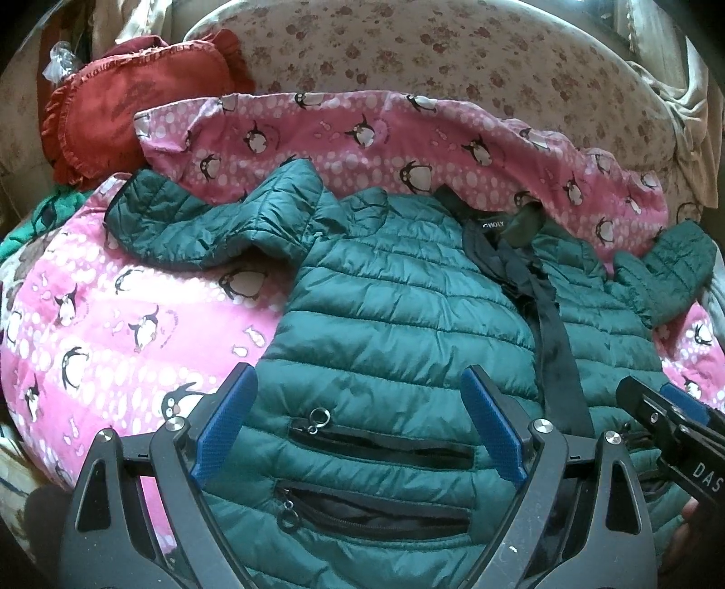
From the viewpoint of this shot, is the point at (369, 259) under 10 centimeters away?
No.

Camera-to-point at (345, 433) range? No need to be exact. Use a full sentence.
The point at (345, 433) has a depth from the camera of 15 centimeters.

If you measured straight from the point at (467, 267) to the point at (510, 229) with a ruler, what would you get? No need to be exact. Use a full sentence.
The vector from the point at (467, 267) to the point at (510, 229) has a length of 15 centimeters.

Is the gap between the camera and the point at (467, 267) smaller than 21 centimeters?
No.

